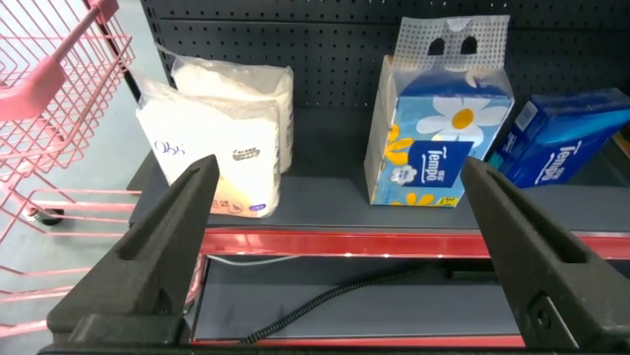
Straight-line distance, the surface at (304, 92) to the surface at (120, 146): ninety-four centimetres.
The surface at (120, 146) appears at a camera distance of one hundred twenty-three centimetres.
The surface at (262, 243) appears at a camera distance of forty-seven centimetres.
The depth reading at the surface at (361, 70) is sixty centimetres.
